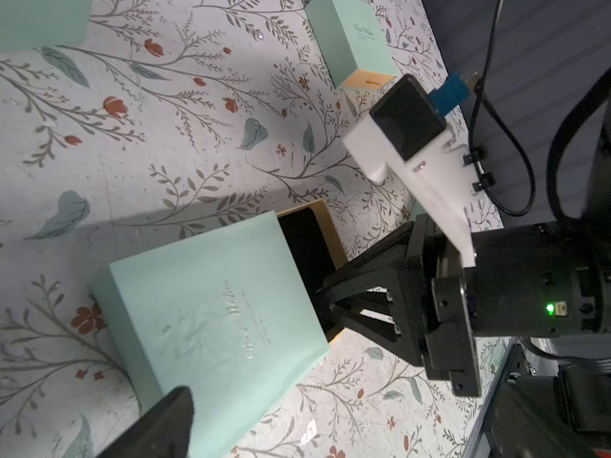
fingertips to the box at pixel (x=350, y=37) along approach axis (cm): 32
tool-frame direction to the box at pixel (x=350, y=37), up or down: up
